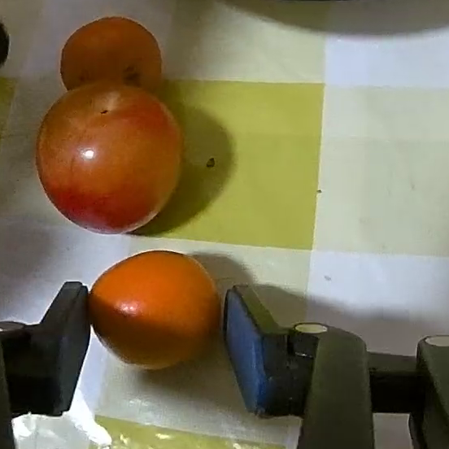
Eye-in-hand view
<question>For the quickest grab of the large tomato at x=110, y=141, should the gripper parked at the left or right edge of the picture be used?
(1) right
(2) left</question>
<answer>(2) left</answer>
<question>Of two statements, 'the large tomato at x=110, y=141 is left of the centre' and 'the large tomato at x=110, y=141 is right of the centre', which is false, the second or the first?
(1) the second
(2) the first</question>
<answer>(1) the second</answer>
